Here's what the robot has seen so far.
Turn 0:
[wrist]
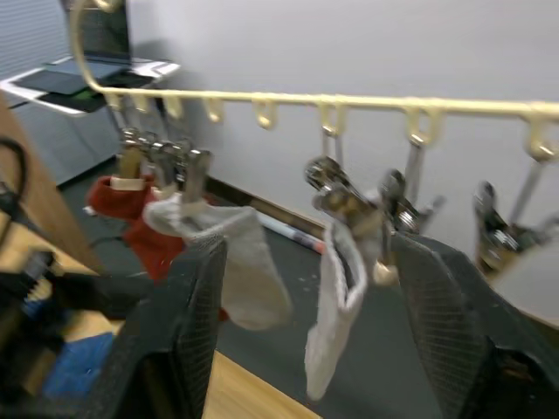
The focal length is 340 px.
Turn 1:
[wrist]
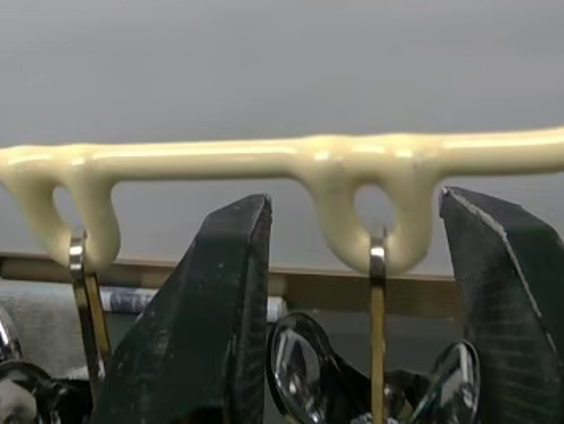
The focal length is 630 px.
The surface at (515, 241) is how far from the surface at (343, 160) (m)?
Looks like 0.03 m.

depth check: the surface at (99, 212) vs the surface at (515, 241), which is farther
The farther one is the surface at (99, 212).

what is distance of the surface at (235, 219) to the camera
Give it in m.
Its depth is about 0.09 m.

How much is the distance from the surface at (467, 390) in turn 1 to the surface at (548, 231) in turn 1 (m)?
Approximately 0.04 m.

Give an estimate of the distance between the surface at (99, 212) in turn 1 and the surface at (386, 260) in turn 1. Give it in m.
Just about 0.05 m.

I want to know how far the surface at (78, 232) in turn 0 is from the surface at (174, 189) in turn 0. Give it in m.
Around 0.42 m.

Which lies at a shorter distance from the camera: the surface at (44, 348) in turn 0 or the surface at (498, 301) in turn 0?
The surface at (498, 301) in turn 0 is closer to the camera.

